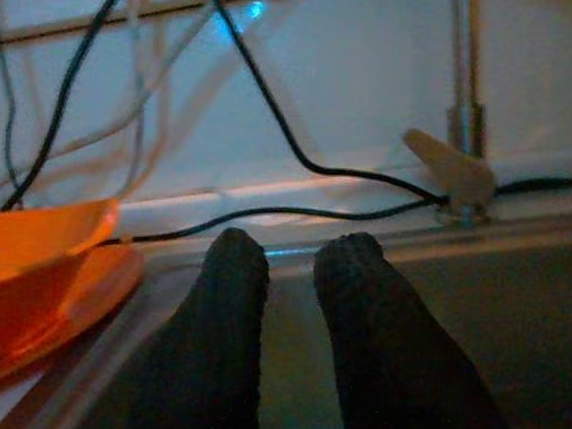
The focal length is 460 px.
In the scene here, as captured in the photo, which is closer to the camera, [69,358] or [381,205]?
[69,358]

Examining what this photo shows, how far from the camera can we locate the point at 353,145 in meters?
0.402

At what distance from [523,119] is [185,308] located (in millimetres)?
398

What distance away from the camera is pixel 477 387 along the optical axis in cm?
6.4

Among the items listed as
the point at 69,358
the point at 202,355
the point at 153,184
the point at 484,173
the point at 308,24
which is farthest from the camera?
the point at 153,184

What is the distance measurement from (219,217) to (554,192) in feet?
0.941

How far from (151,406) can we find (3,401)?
0.207m

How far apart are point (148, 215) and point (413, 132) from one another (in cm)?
24.6

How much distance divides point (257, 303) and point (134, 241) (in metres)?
0.358

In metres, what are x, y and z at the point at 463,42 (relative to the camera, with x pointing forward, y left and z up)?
(0.325, -0.125, 0.121)

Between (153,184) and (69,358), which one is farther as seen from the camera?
(153,184)

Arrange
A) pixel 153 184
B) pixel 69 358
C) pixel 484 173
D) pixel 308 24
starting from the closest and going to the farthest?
pixel 69 358 < pixel 484 173 < pixel 308 24 < pixel 153 184

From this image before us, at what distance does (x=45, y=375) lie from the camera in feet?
0.760

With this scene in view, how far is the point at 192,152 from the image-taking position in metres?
0.411

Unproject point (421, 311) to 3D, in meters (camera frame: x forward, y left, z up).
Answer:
(0.076, -0.022, -0.016)

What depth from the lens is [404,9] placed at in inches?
14.23

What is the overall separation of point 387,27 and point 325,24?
0.164 ft

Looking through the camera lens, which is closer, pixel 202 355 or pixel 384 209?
pixel 202 355

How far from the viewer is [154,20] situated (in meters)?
0.361

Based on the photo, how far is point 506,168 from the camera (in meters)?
0.399

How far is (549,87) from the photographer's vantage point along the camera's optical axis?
38.4 cm

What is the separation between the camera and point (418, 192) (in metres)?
0.385

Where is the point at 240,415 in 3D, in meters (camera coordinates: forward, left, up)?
(0.061, 0.006, -0.027)
